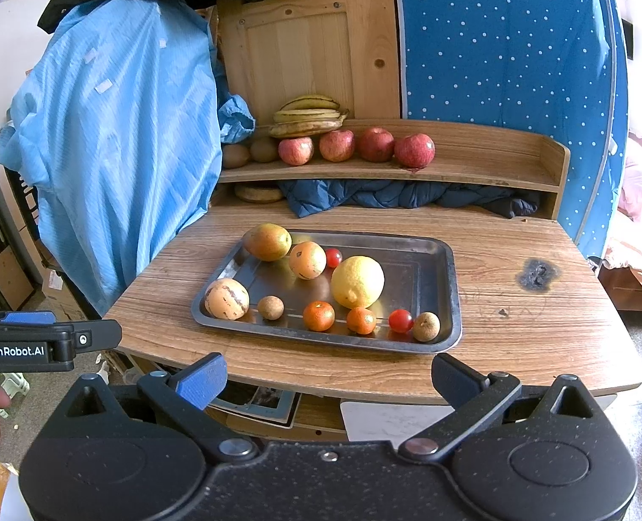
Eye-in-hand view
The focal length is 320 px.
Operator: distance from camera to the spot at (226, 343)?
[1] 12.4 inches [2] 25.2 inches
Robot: [1]
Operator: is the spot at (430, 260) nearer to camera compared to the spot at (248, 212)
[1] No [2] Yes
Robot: [2]
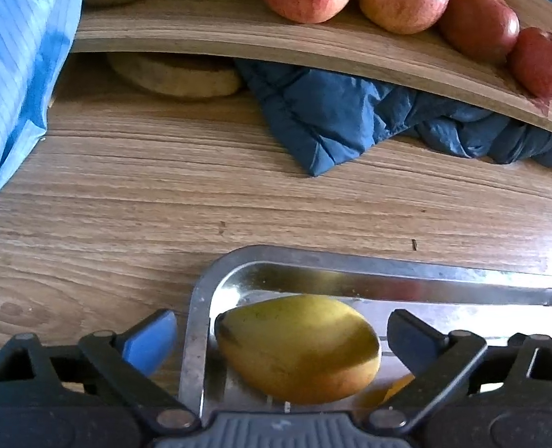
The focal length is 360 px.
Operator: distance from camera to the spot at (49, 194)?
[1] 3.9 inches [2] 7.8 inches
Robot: [2]
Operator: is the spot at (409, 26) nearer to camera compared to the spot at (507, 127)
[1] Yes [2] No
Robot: [1]
